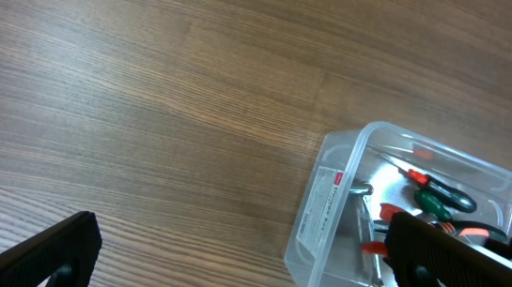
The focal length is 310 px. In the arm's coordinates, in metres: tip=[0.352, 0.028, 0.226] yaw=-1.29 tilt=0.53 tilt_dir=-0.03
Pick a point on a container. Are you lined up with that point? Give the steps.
Container: at (349, 219)
Spot straight below the gripper: (204, 160)
Error right in the image ≈ 0.170 m
Error up in the image ≈ -0.072 m
Image right, in the arm's axes = (cos(yaw), sin(yaw)) = (cos(-1.29), sin(-1.29)) = (0.277, -0.961)
Image up, in the arm's axes = (-sin(yaw), cos(yaw)) = (0.961, 0.277)
Move = error right × image right + error up × image up = 0.170 × (0.277, -0.961) + (-0.072) × (0.961, 0.277) = (-0.022, -0.183) m
Goal = tip + move = (0.352, 0.028) + (-0.022, -0.183) = (0.330, -0.155) m
Distance to move = √((-0.022)² + (-0.183)²) = 0.184 m
Lined up (within 0.02 m)? 0.184 ≥ 0.02, so no
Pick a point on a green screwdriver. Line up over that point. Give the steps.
Green screwdriver: at (431, 206)
Spot straight below the gripper: (204, 160)
Error right in the image ≈ 0.269 m
Error up in the image ≈ -0.057 m
Image right, in the arm's axes = (cos(yaw), sin(yaw)) = (cos(-1.29), sin(-1.29)) = (0.277, -0.961)
Image up, in the arm's axes = (-sin(yaw), cos(yaw)) = (0.961, 0.277)
Move = error right × image right + error up × image up = 0.269 × (0.277, -0.961) + (-0.057) × (0.961, 0.277) = (0.020, -0.274) m
Goal = tip + move = (0.352, 0.028) + (0.020, -0.274) = (0.372, -0.246) m
Distance to move = √(0.020² + (-0.274)²) = 0.275 m
Lined up already (within 0.02 m)? 0.275 ≥ 0.02, so no
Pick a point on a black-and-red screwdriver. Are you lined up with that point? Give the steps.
Black-and-red screwdriver: at (450, 196)
Spot straight below the gripper: (204, 160)
Error right in the image ≈ 0.289 m
Error up in the image ≈ -0.043 m
Image right, in the arm's axes = (cos(yaw), sin(yaw)) = (cos(-1.29), sin(-1.29)) = (0.277, -0.961)
Image up, in the arm's axes = (-sin(yaw), cos(yaw)) = (0.961, 0.277)
Move = error right × image right + error up × image up = 0.289 × (0.277, -0.961) + (-0.043) × (0.961, 0.277) = (0.039, -0.290) m
Goal = tip + move = (0.352, 0.028) + (0.039, -0.290) = (0.391, -0.262) m
Distance to move = √(0.039² + (-0.290)²) = 0.293 m
Lined up (within 0.02 m)? 0.293 ≥ 0.02, so no
